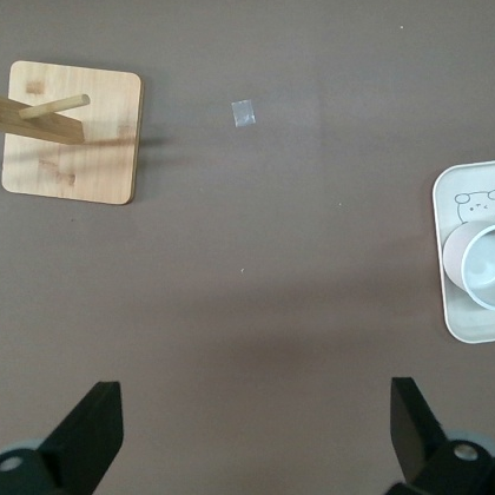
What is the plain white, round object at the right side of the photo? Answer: It appears to be a white cup.
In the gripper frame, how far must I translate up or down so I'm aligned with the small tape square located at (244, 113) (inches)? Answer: up by 6.0
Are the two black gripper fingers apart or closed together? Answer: The two black gripper fingers are apart.
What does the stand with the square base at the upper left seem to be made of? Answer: The stand seems to be made of light-coloured wood.
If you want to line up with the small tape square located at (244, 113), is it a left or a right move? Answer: left
